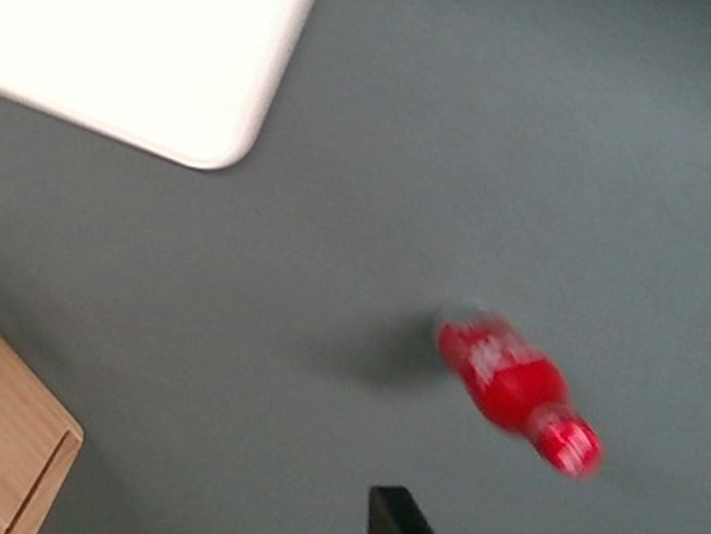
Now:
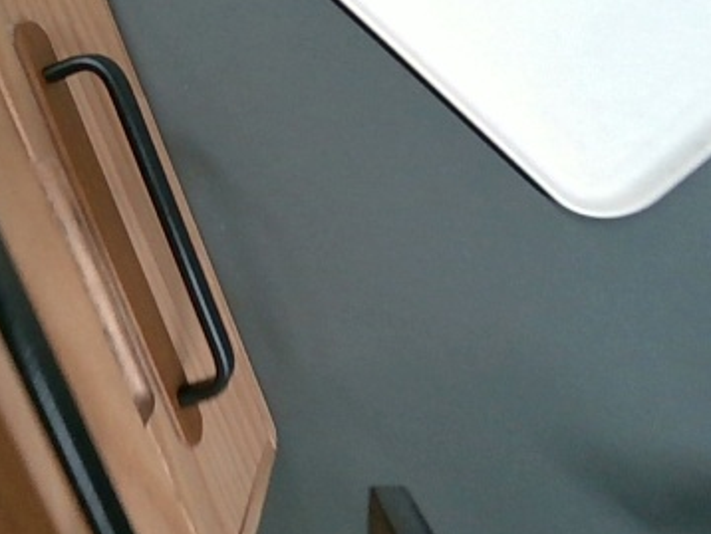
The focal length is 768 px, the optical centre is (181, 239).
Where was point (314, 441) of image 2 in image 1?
[113, 424]
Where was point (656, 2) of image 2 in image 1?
[189, 11]
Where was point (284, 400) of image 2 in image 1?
[77, 399]
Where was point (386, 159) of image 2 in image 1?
[67, 183]
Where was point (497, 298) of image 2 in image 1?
[189, 254]
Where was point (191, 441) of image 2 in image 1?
out of view
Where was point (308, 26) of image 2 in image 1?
out of view
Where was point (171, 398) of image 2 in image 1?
out of view
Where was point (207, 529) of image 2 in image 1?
out of view
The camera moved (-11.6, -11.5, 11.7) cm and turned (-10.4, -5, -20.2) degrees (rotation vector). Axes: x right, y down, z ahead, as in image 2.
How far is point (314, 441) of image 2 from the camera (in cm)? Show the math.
Same point in image 1: (113, 424)
Lens distortion: small
With the camera's turn undone = (113, 424) rotated by (10.4, 5, 20.2) degrees = (146, 261)
Disparity in y = 261 - 441 = -180 px
Pixels from centre = 261 - 239 = 22 px
Depth = (focal length * move down - pixels from centre * move ahead) / disparity = (768 * (-11.5) - 22 * 11.7) / (-180) = (-8832 - 257.4) / (-180) = -9089.4 / (-180) = 50.5 cm
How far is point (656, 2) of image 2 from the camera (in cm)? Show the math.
Same point in image 1: (189, 11)
Lens distortion: small
With the camera's turn undone = (189, 11) rotated by (10.4, 5, 20.2) degrees = (369, -120)
Disparity in x = 369 - 656 = -287 px
Pixels from centre = 369 - 181 = 188 px
Depth = (focal length * move right - pixels from centre * move ahead) / disparity = (768 * (-11.6) - 188 * 11.7) / (-287) = (-8908.8 - 2199.6) / (-287) = -11108.4 / (-287) = 38.7 cm
